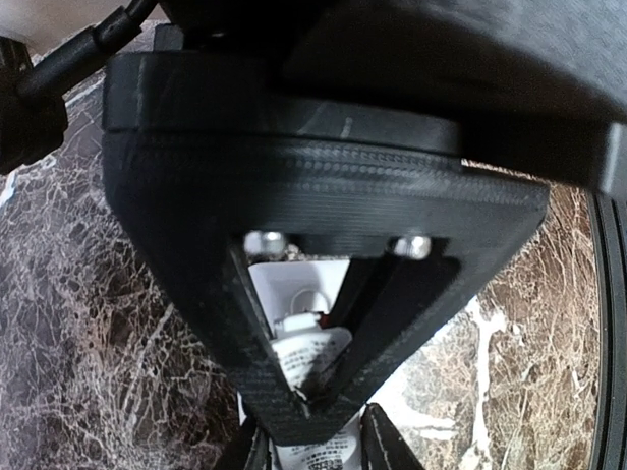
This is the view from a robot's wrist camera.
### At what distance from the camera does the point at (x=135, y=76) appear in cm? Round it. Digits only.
3

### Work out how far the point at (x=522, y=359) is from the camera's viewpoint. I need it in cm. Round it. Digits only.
14

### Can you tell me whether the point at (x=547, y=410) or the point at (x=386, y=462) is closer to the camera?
point at (x=386, y=462)

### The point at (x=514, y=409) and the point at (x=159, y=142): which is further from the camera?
point at (x=514, y=409)

